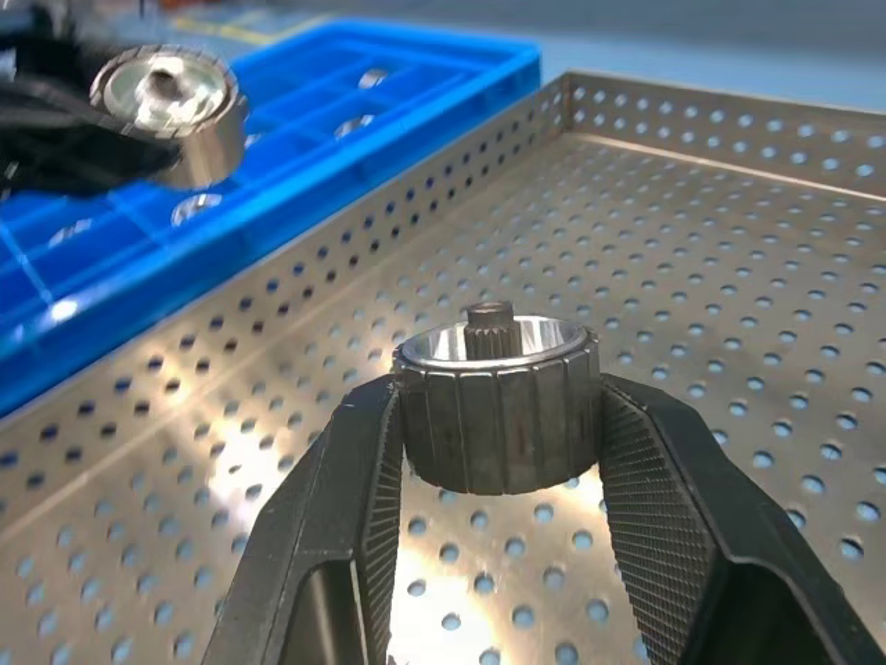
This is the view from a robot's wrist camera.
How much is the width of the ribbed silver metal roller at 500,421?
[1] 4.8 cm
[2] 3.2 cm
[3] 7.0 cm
2
